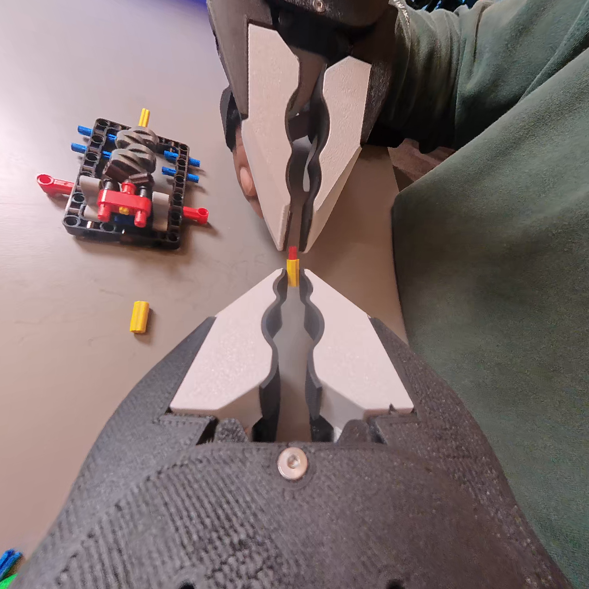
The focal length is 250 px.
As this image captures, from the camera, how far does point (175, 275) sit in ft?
0.505

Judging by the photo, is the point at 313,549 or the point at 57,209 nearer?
the point at 313,549

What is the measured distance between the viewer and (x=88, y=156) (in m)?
0.150

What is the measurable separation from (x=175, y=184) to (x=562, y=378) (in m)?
0.267

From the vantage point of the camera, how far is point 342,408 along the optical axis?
0.220ft

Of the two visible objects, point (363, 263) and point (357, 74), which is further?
point (363, 263)

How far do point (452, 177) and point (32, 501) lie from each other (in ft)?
1.078

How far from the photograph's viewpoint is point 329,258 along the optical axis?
0.215 meters

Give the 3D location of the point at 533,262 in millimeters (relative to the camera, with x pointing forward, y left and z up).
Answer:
(162, -157, 21)

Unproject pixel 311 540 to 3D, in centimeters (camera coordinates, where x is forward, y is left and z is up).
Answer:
(4.1, -0.3, -4.1)

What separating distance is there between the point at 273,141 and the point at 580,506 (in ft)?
0.818

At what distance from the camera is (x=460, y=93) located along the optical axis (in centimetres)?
26.9

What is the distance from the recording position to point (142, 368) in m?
0.130

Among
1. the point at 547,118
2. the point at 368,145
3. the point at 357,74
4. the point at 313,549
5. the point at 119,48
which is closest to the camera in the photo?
the point at 313,549

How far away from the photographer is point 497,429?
16.2cm

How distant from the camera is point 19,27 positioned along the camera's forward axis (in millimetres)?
170

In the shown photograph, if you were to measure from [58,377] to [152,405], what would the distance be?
88 mm

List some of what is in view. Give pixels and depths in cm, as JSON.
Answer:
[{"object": "partly built lego assembly", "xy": [127, 181], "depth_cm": 13.7}, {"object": "red axle", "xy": [292, 252], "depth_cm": 14.5}, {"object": "spare yellow connector", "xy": [139, 316], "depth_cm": 13.1}, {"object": "short yellow connector", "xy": [292, 272], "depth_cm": 14.4}]
